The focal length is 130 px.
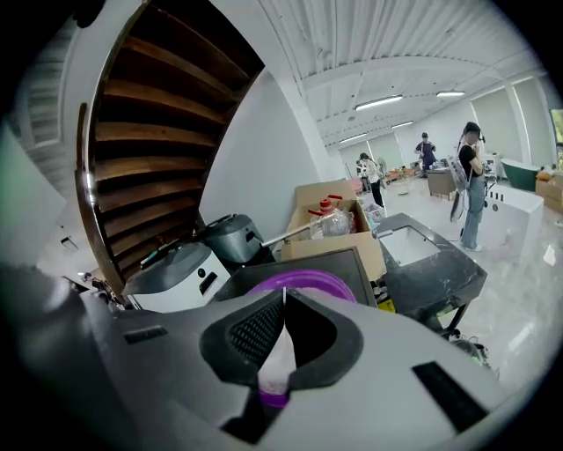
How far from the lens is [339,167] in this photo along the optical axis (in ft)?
17.122

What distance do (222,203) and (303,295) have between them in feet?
5.667

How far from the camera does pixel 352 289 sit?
11.83 inches

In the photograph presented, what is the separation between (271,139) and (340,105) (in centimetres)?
254.7

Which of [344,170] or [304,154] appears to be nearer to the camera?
[304,154]

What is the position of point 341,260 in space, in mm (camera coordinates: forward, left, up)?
(432, -197, -126)

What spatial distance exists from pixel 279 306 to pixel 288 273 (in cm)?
11.9

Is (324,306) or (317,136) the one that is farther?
(317,136)

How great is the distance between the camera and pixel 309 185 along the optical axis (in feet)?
4.297

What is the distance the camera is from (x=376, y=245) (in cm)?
60.1

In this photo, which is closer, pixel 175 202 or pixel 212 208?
pixel 175 202

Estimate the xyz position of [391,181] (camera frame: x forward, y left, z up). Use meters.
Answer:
(4.644, -4.569, 1.832)

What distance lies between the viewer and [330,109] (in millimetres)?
2446

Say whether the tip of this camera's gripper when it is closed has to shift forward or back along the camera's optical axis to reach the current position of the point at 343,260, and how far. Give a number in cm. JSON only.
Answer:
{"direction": "forward", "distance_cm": 32.2}

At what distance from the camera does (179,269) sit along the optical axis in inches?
20.28

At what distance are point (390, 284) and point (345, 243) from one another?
0.309 metres

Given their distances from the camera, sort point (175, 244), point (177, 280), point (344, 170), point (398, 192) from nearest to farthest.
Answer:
point (177, 280) < point (175, 244) < point (398, 192) < point (344, 170)

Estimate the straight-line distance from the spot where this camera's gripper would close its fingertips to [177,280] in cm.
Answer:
64.6

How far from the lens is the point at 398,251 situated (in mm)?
723

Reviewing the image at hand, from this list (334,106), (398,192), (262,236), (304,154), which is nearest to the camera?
(304,154)

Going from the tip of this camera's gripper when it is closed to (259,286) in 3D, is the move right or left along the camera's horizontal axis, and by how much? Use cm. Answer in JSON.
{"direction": "left", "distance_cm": 3.3}

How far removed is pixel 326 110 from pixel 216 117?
8.751ft

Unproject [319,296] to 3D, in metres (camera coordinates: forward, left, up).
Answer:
(0.087, -0.025, -0.052)

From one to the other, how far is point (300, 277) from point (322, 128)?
14.368 ft

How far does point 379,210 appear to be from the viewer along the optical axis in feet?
5.105

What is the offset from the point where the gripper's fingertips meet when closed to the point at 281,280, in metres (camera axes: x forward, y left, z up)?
(0.101, -0.001, -0.039)

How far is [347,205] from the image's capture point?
1120mm
